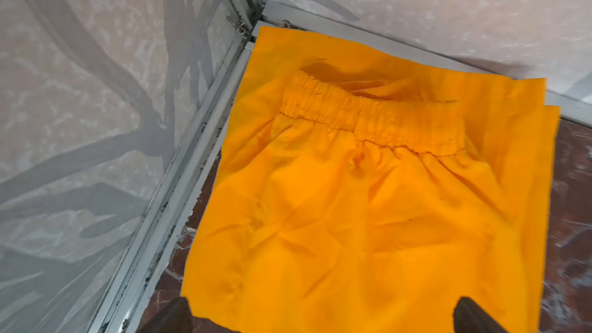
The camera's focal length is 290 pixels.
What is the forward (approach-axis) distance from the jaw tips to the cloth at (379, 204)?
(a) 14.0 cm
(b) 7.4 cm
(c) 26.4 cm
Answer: (a) 14.0 cm
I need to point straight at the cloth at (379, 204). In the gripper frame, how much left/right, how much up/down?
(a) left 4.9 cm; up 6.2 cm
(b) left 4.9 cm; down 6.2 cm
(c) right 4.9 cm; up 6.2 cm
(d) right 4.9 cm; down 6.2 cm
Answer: (d) right 4.9 cm; down 6.2 cm
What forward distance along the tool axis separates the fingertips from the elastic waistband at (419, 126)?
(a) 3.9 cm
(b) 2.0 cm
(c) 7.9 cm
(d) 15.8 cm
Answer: (d) 15.8 cm
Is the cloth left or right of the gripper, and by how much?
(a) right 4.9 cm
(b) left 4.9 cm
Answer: (a) right 4.9 cm
